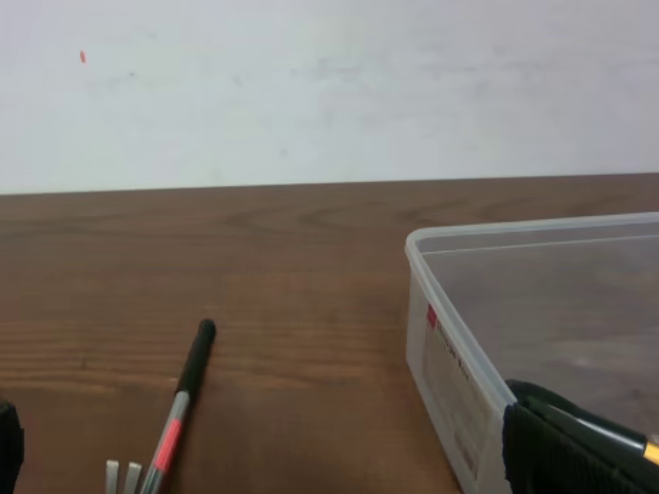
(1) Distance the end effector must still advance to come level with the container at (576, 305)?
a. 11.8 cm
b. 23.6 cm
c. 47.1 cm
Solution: b
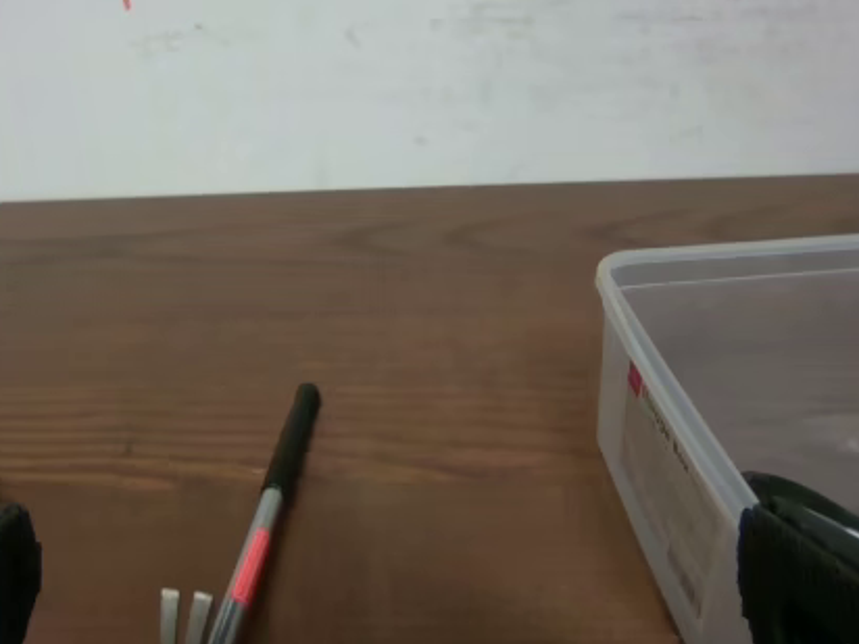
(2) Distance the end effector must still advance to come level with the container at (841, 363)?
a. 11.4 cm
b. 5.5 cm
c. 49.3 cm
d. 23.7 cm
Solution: d
